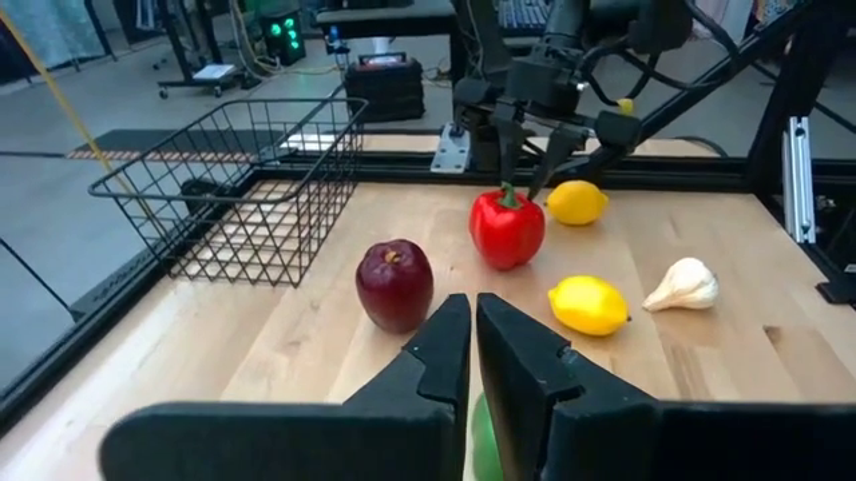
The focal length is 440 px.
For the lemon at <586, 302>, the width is 6.1cm.
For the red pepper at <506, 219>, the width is 7.7cm.
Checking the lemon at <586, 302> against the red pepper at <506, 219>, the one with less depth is the lemon.
